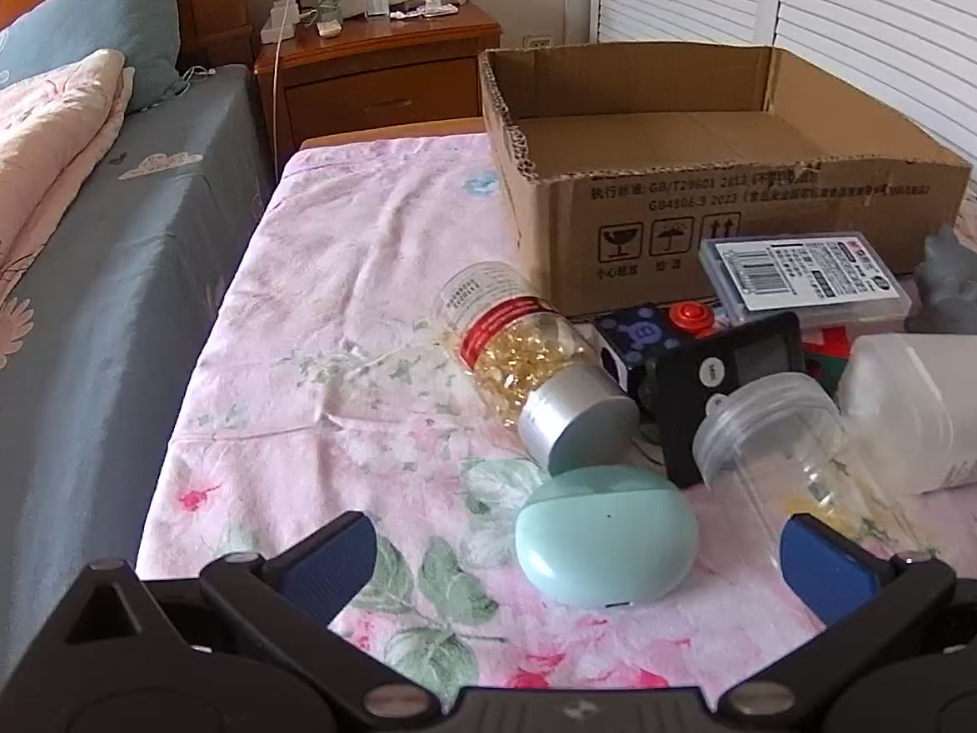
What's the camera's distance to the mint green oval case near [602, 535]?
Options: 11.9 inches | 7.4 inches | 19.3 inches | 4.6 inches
7.4 inches
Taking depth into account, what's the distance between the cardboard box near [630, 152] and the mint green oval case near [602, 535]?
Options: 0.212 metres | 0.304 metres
0.304 metres
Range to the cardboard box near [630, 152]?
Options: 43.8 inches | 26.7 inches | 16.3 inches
16.3 inches
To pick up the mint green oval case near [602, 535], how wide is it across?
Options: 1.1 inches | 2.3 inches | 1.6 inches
2.3 inches
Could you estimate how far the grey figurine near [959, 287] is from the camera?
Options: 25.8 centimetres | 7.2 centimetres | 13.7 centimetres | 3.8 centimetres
25.8 centimetres
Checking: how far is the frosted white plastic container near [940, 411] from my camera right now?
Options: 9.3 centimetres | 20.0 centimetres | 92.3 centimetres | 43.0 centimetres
20.0 centimetres
